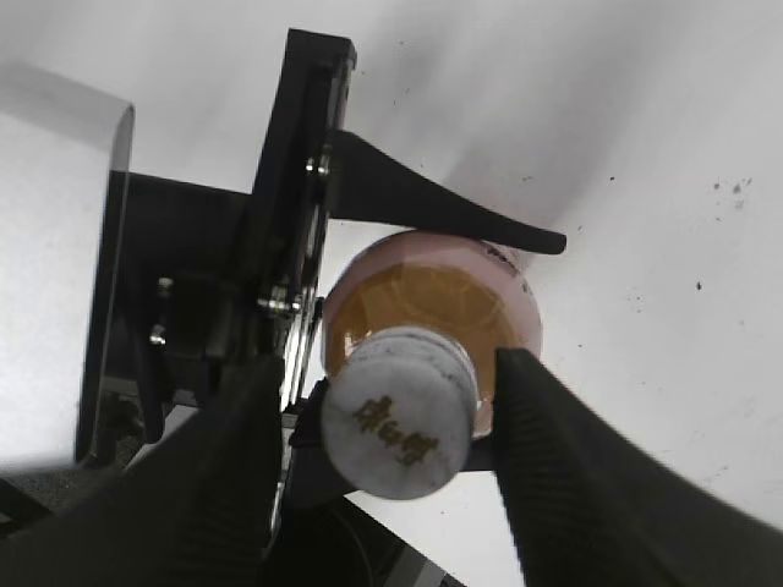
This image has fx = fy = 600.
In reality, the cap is 27 mm wide.
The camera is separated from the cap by 106 mm.
